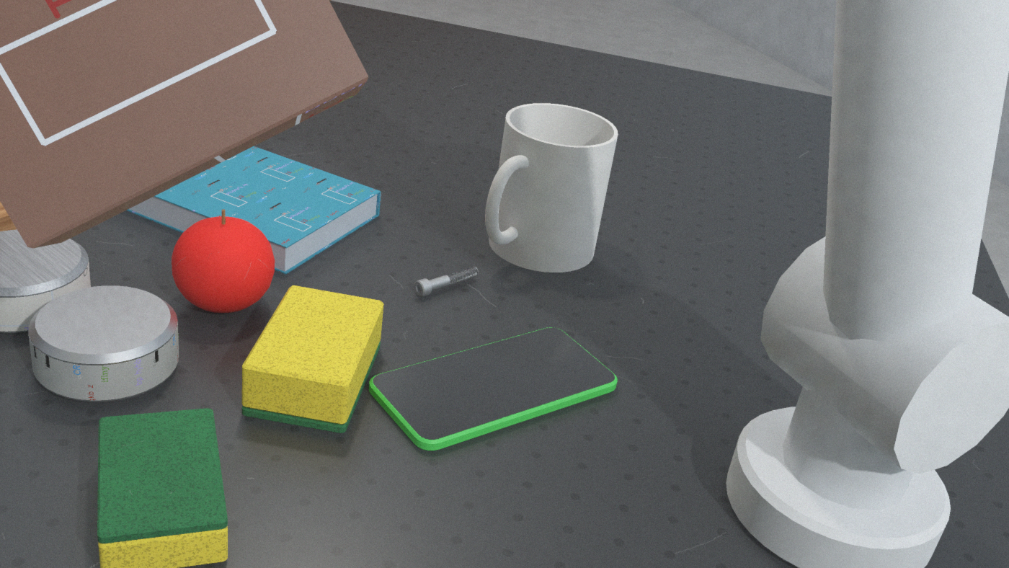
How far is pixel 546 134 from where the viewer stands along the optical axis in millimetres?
854

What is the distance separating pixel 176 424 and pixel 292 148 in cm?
44.9

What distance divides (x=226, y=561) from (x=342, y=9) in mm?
985

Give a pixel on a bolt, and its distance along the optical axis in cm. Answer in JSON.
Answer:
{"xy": [444, 280], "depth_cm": 77.2}

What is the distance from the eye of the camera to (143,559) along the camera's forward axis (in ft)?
1.643

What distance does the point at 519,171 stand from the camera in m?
0.791

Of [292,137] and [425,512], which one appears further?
[292,137]

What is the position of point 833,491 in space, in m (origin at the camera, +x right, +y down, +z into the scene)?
(0.181, 0.114, 0.566)

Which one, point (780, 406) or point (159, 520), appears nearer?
point (159, 520)

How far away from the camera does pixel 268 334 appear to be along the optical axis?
2.072 ft

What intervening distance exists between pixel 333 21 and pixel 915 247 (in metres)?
0.318

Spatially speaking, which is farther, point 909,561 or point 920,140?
point 909,561

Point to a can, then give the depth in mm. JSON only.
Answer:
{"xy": [104, 344], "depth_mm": 605}

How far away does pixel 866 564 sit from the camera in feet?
1.811

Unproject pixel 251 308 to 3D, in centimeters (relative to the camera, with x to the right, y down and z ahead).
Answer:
(-17.7, 1.7, 72.2)

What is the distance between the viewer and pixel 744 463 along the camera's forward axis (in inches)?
23.30

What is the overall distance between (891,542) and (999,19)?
28.1 centimetres

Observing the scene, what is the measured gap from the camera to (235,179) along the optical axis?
84.0cm

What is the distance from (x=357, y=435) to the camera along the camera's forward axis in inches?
24.34
